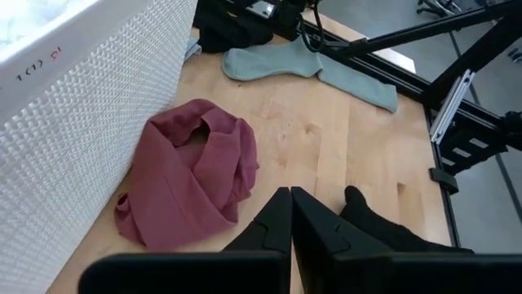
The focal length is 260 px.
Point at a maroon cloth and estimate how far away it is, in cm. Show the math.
Location: (192, 178)
Edge pixels: (135, 158), (242, 199)
Size in the image = √((242 - 135)² + (199 - 158)²) = 115 px
Real size ≈ 12.1 cm
Depth = focal length · real size / size in the image = 260 · 12.1 / 115 = 27.4 cm
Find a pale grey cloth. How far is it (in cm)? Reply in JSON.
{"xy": [254, 62], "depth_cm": 45.6}
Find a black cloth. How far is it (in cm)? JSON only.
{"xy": [388, 232], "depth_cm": 34.4}
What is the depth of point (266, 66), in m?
0.463
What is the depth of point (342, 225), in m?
0.071
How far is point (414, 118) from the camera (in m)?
0.549
